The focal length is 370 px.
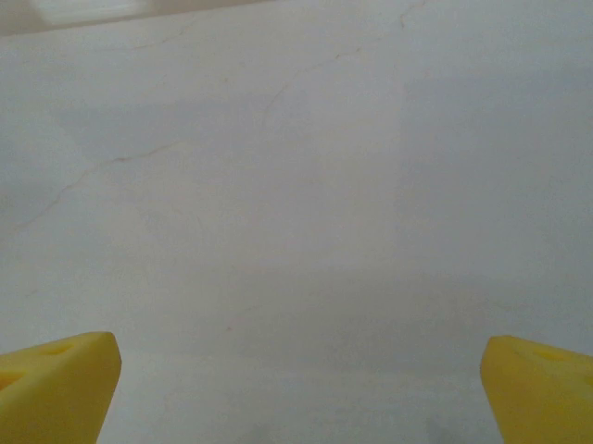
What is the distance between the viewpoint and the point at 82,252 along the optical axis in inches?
8.54

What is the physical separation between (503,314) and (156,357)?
158 mm

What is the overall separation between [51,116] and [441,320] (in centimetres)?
34.7

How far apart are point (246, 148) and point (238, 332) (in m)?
0.13

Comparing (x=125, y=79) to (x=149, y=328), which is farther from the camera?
(x=125, y=79)

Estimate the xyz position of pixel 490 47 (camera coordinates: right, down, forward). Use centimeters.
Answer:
(14.4, -12.9, 26.5)

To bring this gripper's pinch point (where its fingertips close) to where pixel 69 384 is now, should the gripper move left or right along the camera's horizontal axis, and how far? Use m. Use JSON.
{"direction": "left", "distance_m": 0.049}

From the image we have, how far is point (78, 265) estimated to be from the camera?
0.21 metres

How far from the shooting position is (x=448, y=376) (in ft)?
0.47

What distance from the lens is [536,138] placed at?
0.21 metres

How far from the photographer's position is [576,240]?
168mm

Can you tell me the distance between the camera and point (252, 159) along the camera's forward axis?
0.785ft

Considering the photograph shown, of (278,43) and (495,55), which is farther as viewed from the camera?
(278,43)

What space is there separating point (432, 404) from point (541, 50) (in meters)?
0.25

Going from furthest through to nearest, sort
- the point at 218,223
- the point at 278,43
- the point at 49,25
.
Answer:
the point at 49,25 > the point at 278,43 > the point at 218,223

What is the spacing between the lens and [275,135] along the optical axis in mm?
249

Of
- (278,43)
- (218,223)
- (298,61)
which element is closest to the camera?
(218,223)

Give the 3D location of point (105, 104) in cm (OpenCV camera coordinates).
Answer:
(-16.3, -10.1, 31.1)

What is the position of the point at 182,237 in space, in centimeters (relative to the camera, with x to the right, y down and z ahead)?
(-6.5, 0.9, 21.1)

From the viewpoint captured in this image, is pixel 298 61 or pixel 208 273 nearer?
pixel 208 273

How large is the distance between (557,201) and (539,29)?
16.6cm

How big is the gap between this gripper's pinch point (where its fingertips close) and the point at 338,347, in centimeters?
7.1

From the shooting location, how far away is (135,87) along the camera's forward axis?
0.32 m

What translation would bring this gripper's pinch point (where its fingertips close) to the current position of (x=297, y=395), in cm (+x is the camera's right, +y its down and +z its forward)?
(0.0, 3.8, 5.6)

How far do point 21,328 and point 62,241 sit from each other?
0.182ft

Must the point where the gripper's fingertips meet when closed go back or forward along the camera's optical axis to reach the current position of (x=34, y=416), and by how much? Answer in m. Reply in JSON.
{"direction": "back", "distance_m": 0.028}

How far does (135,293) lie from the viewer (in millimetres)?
194
